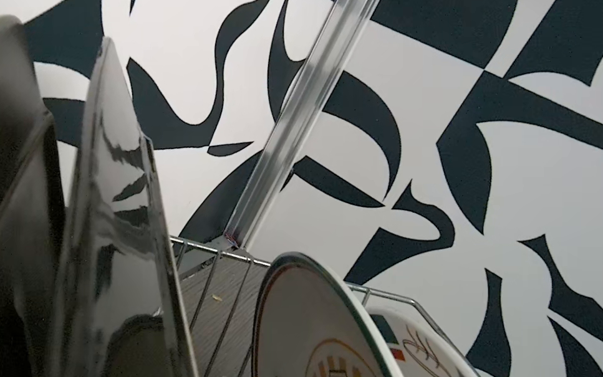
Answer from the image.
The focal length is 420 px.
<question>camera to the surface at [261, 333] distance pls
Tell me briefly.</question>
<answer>Roughly 291 mm.</answer>
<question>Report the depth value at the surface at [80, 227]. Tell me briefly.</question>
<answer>Its depth is about 68 mm.</answer>
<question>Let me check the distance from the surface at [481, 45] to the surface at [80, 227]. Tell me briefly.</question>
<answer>About 502 mm, straight-line.</answer>
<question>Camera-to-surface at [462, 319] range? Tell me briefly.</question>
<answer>Looks like 544 mm.</answer>
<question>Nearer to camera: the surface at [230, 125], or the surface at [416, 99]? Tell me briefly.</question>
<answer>The surface at [230, 125] is the nearer one.</answer>
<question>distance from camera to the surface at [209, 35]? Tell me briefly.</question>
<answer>Approximately 329 mm.</answer>
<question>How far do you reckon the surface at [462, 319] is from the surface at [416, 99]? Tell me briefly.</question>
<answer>~235 mm</answer>
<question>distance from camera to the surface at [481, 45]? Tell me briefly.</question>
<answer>Depth: 499 mm.</answer>
